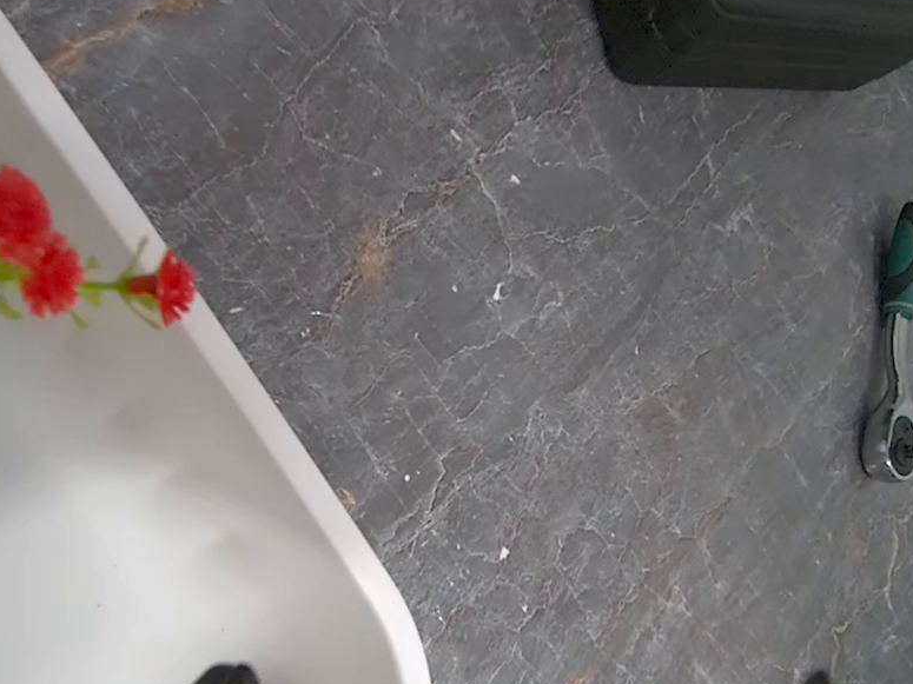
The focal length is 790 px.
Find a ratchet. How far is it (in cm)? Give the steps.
Position in the image: (899, 337)
Edges: (891, 482), (901, 208)
Apparent size = √((901 − 891)² + (482 − 208)²) = 274 px
Real size ≈ 14.8 cm
Depth = focal length × real size / apparent size = 790 × 14.8 / 274 = 42.7 cm
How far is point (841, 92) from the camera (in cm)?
42.7
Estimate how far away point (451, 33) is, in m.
0.30
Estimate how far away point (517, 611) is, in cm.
28.7
